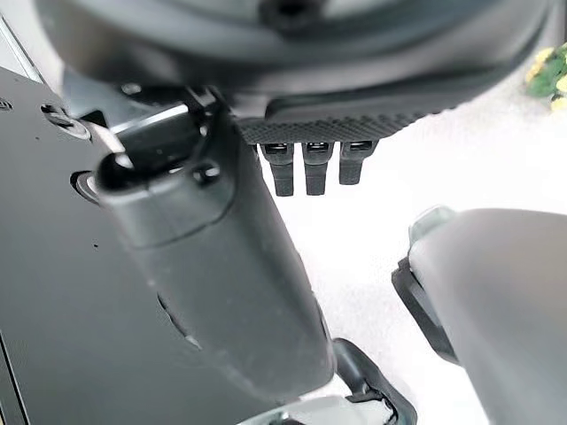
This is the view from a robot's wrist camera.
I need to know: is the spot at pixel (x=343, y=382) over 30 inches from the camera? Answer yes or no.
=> no
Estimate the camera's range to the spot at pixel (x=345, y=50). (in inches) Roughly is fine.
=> 2
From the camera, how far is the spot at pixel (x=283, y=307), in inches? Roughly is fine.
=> 3
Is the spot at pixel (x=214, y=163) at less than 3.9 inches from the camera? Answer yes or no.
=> yes
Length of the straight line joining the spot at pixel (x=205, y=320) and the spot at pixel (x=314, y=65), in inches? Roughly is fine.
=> 2
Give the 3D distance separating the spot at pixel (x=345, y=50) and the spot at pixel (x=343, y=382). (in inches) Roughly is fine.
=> 23
